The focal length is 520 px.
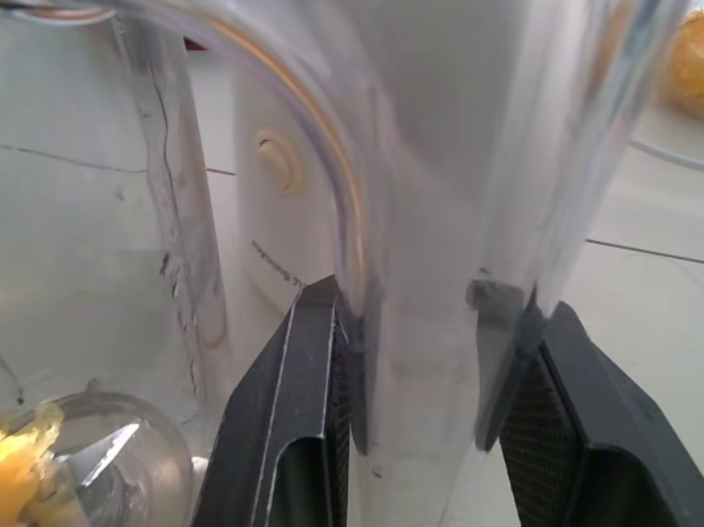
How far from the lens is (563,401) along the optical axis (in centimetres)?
6.6

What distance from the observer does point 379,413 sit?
3.11 inches

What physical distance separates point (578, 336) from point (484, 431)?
20mm

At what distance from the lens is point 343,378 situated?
74 millimetres

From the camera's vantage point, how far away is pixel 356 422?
8.3 centimetres

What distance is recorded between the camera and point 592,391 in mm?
66

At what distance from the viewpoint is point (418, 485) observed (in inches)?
3.64

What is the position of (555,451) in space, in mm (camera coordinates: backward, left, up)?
(-65, -25, -23)

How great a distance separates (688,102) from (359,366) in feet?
1.173

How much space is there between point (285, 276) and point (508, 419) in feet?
0.337

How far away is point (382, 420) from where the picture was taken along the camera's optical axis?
8.0 cm

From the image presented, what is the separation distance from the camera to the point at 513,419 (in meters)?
0.076

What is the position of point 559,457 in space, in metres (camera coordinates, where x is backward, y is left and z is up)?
(-0.065, -0.025, -0.023)

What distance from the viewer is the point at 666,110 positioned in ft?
1.141

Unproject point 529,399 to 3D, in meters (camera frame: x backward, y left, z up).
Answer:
(-0.071, -0.023, -0.018)

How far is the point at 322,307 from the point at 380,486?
1.54 inches

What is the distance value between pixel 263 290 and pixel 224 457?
0.382 feet
